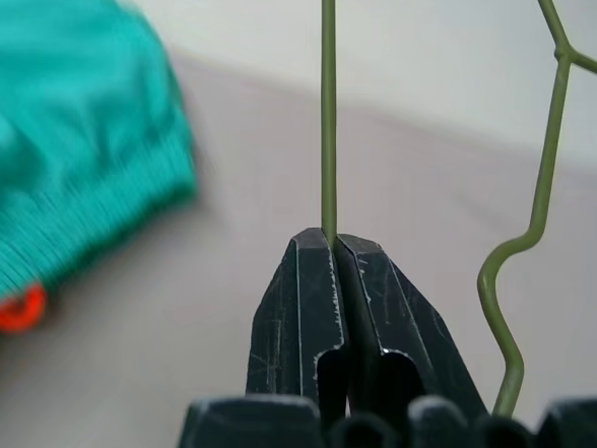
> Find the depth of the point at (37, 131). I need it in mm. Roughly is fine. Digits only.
166
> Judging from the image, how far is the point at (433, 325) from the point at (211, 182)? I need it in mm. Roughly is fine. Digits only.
147
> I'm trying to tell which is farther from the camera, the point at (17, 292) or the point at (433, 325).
point at (17, 292)
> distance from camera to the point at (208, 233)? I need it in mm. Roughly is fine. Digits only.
176
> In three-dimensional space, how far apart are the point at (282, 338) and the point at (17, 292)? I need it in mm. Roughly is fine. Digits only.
119
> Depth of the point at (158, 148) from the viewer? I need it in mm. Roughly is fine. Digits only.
179
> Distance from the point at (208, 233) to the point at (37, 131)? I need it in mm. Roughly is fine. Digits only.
82
